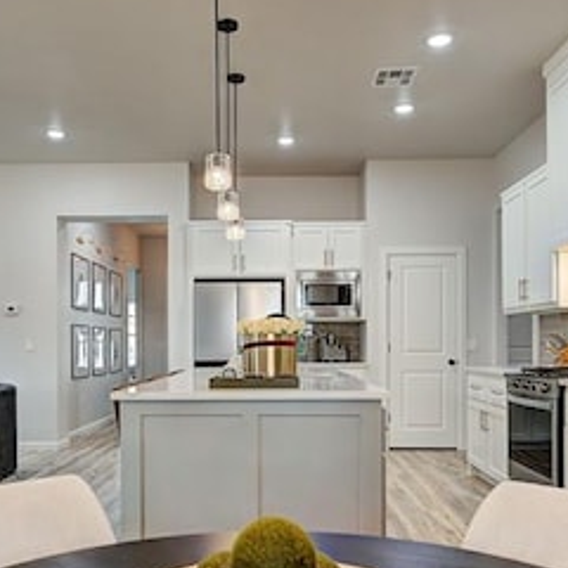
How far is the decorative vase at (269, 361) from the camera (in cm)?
305.9
